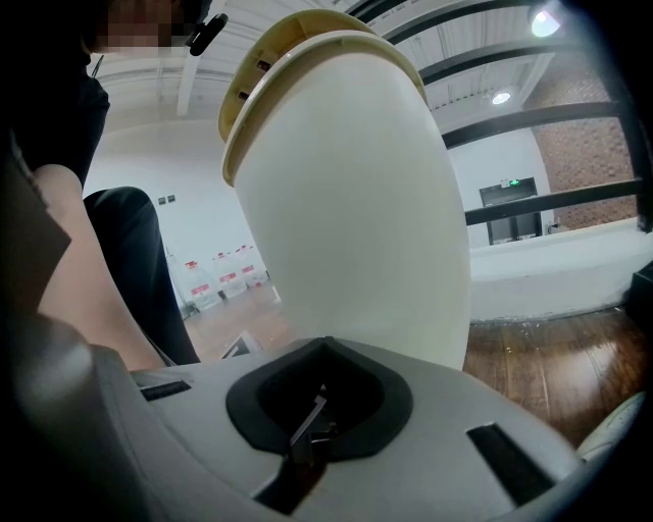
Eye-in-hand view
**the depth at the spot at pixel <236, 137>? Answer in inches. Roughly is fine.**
Roughly 4 inches

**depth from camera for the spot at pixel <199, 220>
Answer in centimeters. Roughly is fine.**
Roughly 179 centimeters

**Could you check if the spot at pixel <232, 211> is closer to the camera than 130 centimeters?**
Nope

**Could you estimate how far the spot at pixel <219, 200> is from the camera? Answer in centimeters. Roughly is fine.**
Roughly 198 centimeters

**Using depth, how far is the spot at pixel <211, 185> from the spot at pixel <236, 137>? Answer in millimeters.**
Roughly 2646 millimeters

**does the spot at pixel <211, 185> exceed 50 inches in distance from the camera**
Yep

